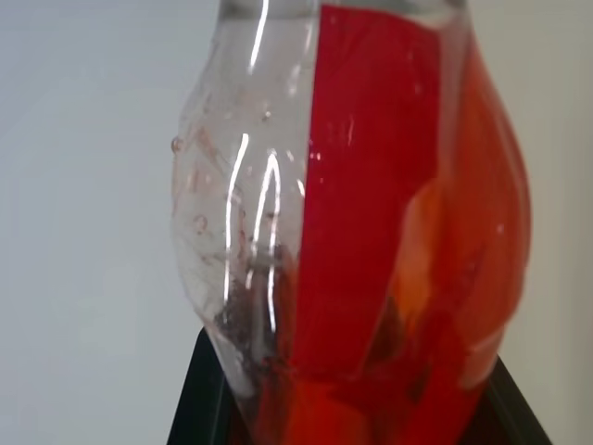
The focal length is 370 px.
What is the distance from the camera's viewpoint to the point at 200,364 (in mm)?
67

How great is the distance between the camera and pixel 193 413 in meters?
0.06

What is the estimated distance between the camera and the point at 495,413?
0.06 meters

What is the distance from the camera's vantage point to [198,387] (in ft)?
0.21

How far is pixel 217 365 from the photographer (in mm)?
67

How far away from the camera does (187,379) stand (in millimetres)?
64

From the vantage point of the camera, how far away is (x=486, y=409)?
0.213ft

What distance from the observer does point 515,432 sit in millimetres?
60
